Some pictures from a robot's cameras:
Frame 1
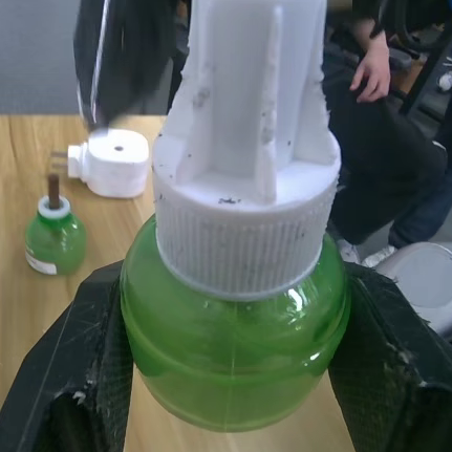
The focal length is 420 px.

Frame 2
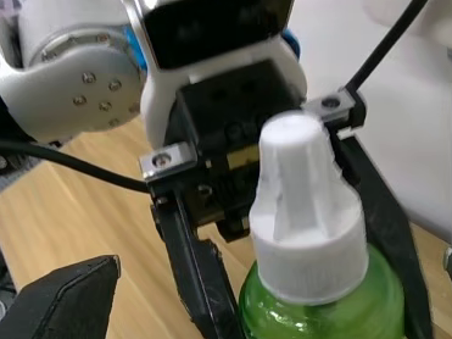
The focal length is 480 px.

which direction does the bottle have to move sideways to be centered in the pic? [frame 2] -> left
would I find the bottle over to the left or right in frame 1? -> left
